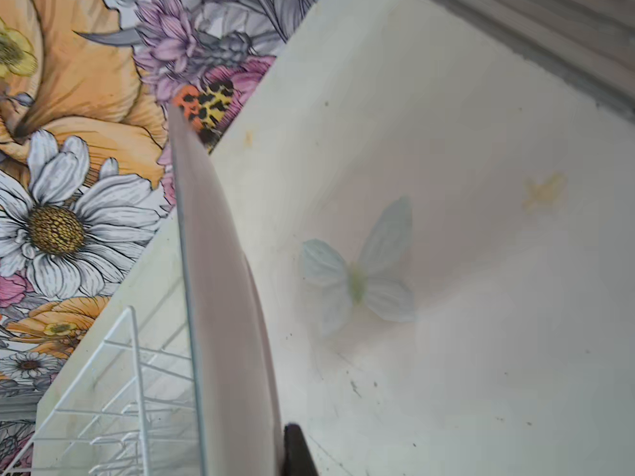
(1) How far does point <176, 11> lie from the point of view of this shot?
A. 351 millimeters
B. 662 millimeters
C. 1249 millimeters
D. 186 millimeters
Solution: A. 351 millimeters
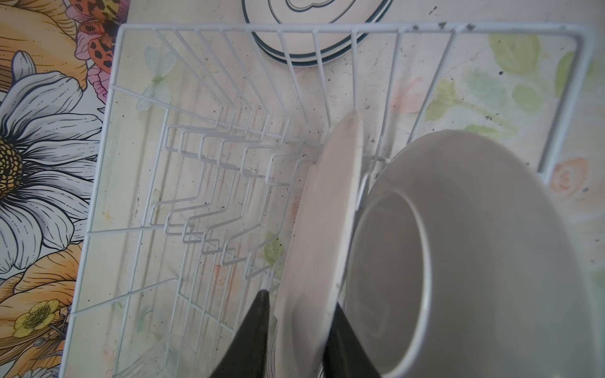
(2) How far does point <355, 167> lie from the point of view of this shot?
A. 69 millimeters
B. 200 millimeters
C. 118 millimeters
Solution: A. 69 millimeters
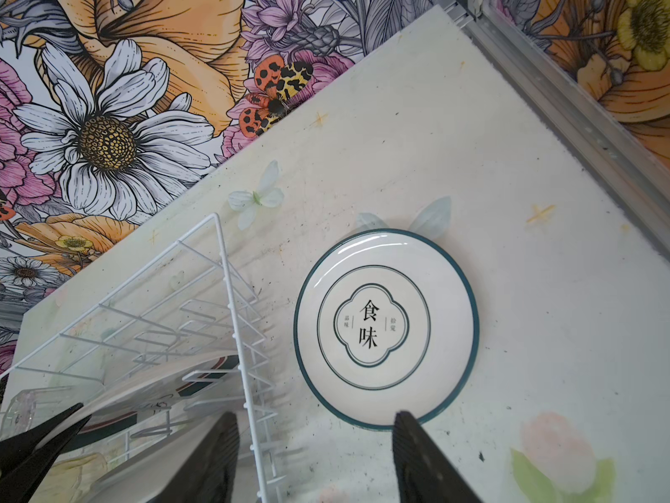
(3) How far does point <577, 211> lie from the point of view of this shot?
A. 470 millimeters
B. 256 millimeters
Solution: B. 256 millimeters
